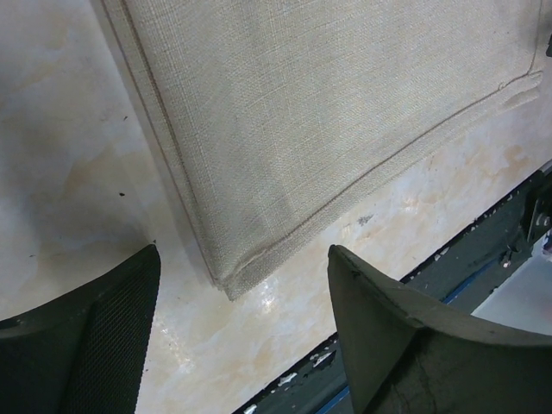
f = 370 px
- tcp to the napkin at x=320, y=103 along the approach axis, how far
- 62 millimeters forward.
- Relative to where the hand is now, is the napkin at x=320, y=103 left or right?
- Right, judging by the image.
